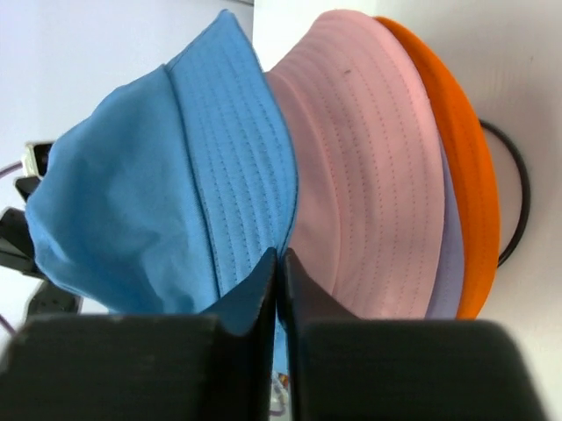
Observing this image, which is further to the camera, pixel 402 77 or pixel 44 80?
pixel 44 80

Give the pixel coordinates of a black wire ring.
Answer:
(518, 202)

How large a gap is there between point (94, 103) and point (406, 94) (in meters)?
0.772

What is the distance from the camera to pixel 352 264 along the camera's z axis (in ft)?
0.542

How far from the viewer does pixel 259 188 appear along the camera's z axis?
15.0 centimetres

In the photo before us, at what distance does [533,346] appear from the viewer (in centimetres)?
24.0

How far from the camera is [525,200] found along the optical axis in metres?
0.244

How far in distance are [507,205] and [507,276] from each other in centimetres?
5.5

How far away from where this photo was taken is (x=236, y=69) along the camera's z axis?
15.7 cm

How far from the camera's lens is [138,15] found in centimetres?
77.4

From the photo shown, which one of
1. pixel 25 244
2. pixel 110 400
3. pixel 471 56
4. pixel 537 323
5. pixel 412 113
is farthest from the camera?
pixel 25 244

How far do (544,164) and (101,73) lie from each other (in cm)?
82.0

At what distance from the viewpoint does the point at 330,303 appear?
0.282 ft

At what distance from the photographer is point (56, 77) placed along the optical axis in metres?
0.719

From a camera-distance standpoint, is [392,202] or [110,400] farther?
[392,202]

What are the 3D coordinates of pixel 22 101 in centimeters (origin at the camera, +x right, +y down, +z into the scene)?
(-52.9, -21.2, 69.8)

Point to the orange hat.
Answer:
(457, 158)

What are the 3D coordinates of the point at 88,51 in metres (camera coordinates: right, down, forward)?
(-0.418, -0.333, 0.739)

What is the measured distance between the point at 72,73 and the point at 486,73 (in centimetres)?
78.3
